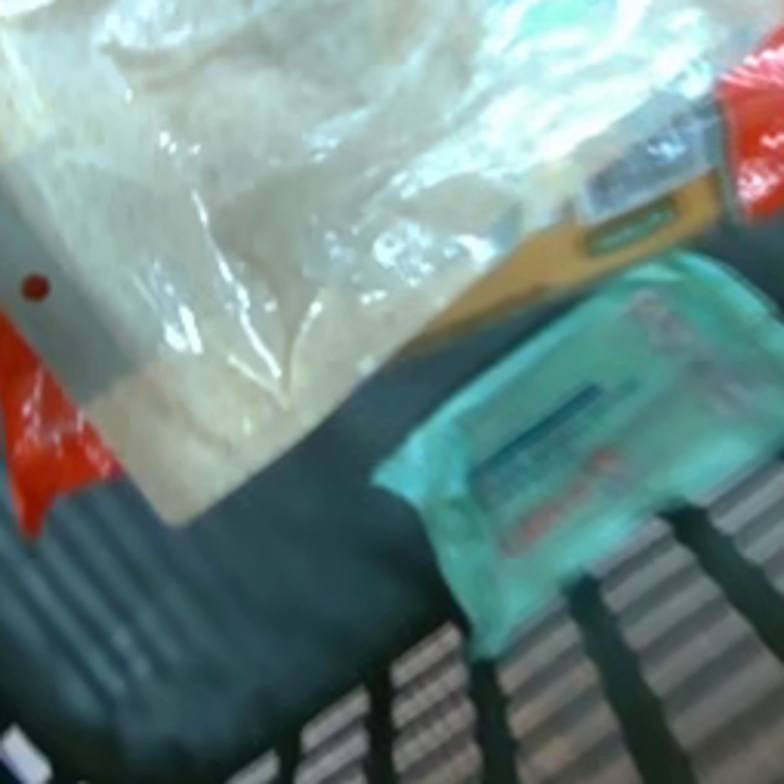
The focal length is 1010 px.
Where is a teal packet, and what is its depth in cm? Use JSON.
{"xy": [674, 384], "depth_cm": 30.4}
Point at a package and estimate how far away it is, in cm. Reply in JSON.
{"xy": [248, 112], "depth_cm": 27.6}
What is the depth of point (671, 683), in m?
0.22
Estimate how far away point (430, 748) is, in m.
0.26
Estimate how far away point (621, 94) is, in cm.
28.5
